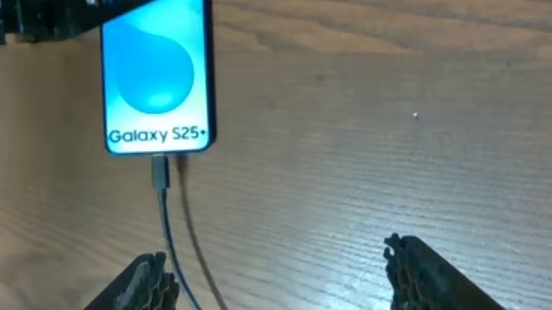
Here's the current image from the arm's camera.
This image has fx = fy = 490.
Which object, the spot at pixel 53,183 or the spot at pixel 410,147, has more distance to the camera?
A: the spot at pixel 53,183
B: the spot at pixel 410,147

A

Straight-line distance, the spot at pixel 410,147 to the spot at pixel 350,171?
A: 0.021 meters
B: 0.012 meters
C: 0.039 meters

C

Give the 3D distance separating the spot at pixel 330,298 and the spot at pixel 260,241.
A: 0.127 meters
B: 0.027 meters
C: 0.058 meters

C

Ranking the spot at pixel 522,24 and the spot at pixel 260,241 by distance from the camera, which comes out farther?
A: the spot at pixel 260,241
B: the spot at pixel 522,24

A

I want to know how far the spot at pixel 330,298 is from the camera.
A: 0.182 meters
B: 0.106 meters
C: 0.540 meters
D: 0.313 meters

D

Can you tell if the spot at pixel 461,213 is more than 0.4 meters away from the camera?
A: Yes
B: No

B

